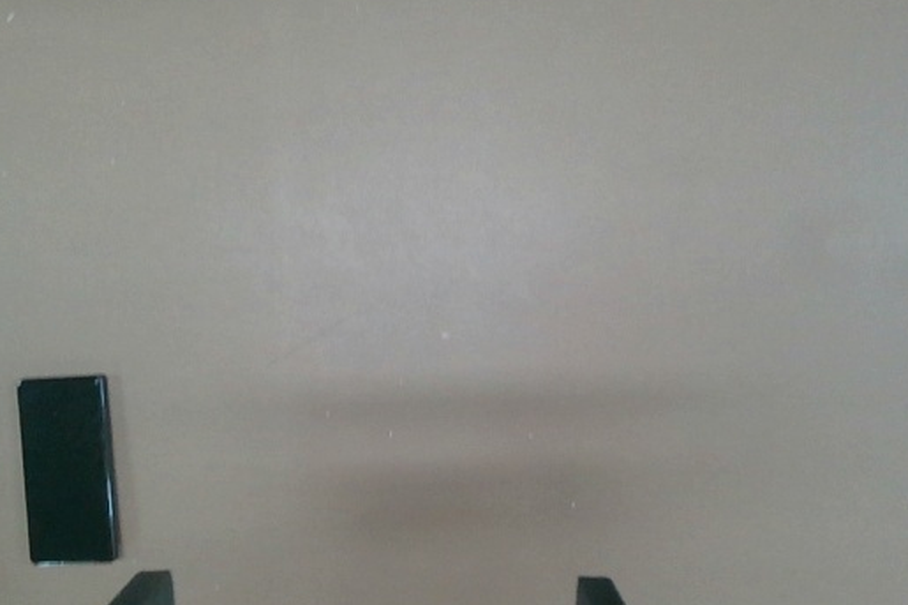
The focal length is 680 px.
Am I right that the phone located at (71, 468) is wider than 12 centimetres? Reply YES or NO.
NO

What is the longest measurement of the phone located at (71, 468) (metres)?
Approximately 0.156 metres

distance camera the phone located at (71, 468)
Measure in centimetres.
Approximately 56.3 centimetres

